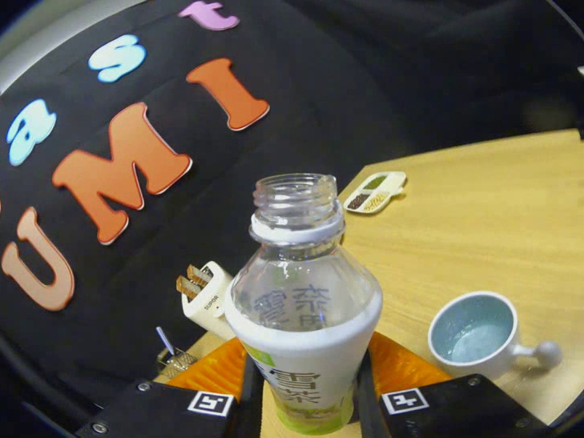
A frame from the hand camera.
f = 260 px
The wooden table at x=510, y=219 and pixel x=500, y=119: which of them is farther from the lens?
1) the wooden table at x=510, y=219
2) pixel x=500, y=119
2
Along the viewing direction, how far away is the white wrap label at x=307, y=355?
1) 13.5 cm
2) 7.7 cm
2
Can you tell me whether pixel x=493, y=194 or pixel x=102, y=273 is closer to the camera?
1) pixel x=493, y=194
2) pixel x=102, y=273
1
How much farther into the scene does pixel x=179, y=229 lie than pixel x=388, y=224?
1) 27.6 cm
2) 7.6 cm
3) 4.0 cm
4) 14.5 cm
4
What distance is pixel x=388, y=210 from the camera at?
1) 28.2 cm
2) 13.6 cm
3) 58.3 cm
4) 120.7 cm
3
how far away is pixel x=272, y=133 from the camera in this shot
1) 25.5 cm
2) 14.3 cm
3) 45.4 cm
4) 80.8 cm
4
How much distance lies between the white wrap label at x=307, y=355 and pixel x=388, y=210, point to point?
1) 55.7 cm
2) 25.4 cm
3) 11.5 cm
1
